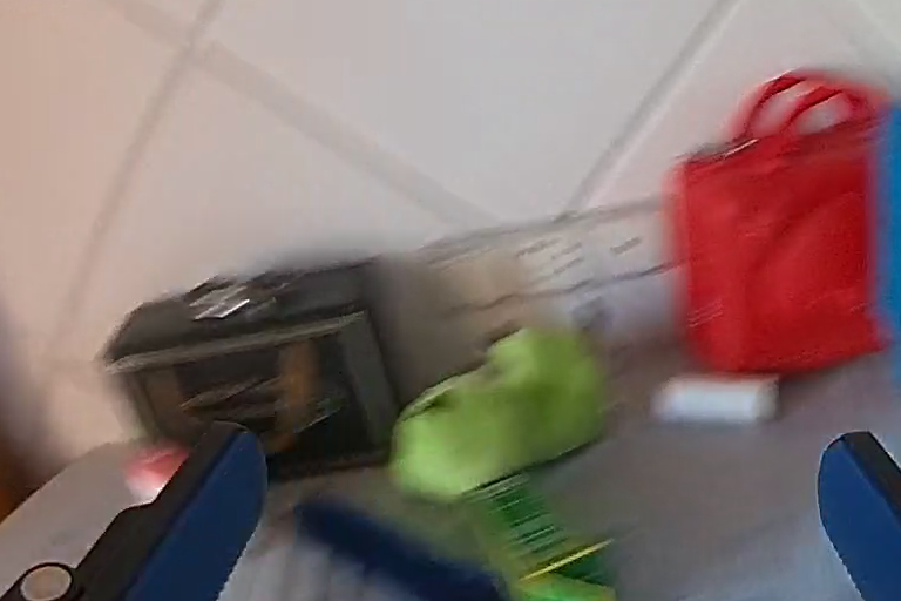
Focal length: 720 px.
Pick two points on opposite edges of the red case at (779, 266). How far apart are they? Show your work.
Real span ≈ 29.1 cm
Endpoints: (777, 79), (781, 372)
Span in pixels = √((781 − 777)² + (372 − 79)²) = 293 px
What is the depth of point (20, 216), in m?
0.660
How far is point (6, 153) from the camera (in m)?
0.634
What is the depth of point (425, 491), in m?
0.612
